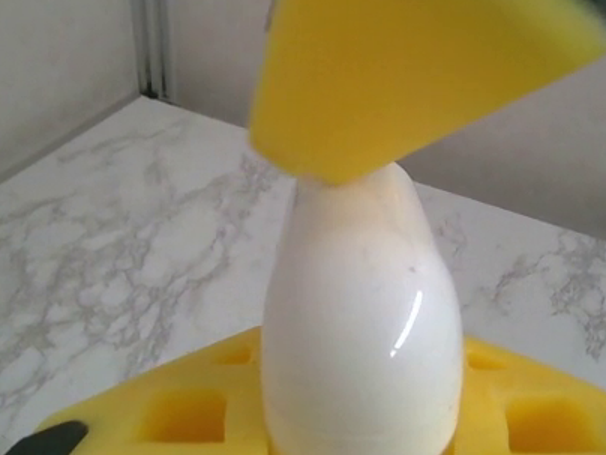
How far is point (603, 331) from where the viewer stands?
1.745 feet

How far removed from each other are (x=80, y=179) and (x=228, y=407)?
0.632 metres

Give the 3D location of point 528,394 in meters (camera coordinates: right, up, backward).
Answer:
(0.027, -0.020, -0.069)

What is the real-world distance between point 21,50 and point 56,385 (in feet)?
1.226

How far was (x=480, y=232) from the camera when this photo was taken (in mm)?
633

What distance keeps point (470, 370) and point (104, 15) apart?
76.5 cm

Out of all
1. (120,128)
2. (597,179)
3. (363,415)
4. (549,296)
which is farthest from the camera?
(120,128)

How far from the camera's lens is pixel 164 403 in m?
0.072

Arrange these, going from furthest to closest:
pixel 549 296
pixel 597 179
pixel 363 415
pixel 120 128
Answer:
pixel 120 128
pixel 597 179
pixel 549 296
pixel 363 415

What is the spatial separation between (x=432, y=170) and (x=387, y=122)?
2.362 feet

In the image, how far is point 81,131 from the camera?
2.411 ft

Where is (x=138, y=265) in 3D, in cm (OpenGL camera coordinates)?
(-14.9, -3.3, -55.7)

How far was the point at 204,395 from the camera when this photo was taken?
7.3 cm

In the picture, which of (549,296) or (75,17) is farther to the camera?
(75,17)

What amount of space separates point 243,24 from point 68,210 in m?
0.325

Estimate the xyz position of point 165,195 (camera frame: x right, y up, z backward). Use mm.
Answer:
(-145, 35, -642)

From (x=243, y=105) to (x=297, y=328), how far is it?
793 mm

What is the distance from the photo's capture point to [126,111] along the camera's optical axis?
0.774 m

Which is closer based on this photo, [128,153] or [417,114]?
[417,114]

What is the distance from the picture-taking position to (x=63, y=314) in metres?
0.508

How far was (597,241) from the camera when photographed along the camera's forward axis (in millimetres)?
637

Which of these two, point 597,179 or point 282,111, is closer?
point 282,111

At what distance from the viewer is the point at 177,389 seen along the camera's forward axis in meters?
0.073
